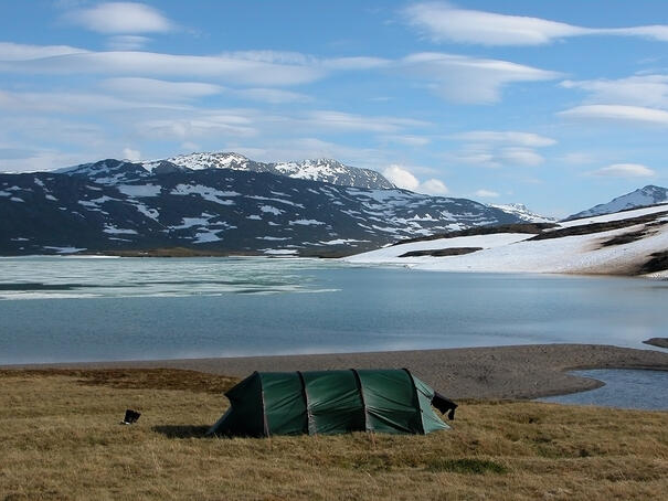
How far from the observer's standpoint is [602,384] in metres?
38.4

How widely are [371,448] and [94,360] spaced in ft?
86.0

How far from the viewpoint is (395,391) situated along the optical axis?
26.8 meters

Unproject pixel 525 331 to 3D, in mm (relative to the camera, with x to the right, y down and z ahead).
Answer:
(14905, 6340, 59195)

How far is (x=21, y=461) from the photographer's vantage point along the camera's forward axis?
69.8 ft

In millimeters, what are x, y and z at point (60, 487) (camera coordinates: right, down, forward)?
(-6807, 5889, 18753)

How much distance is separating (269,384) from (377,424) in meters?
3.94

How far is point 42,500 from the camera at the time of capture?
58.4 feet

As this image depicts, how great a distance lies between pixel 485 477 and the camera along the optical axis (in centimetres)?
2004

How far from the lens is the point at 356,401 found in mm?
26273

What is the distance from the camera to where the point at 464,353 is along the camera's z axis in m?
47.0

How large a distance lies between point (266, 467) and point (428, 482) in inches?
182

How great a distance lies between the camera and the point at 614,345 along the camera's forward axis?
1963 inches

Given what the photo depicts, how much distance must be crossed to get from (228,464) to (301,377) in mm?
5714

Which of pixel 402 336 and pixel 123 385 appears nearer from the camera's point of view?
pixel 123 385

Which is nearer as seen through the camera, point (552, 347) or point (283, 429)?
point (283, 429)

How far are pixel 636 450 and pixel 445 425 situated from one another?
6301 millimetres

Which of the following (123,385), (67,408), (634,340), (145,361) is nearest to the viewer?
(67,408)

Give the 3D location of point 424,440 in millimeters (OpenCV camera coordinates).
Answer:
(2949, 6208, 24682)

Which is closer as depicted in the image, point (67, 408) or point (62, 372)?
point (67, 408)

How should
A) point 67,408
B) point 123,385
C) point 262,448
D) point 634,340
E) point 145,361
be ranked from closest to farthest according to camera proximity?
point 262,448 < point 67,408 < point 123,385 < point 145,361 < point 634,340

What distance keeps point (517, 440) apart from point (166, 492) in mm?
12213

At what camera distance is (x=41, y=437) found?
24.2 m
